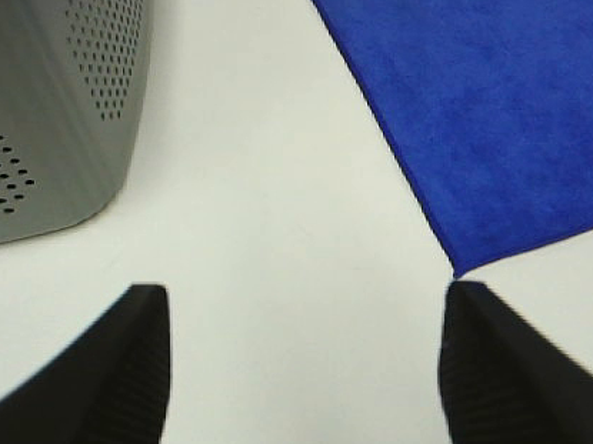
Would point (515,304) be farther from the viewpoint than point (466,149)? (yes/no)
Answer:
No.
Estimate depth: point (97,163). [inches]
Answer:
17.1
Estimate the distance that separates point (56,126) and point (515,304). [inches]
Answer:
10.7
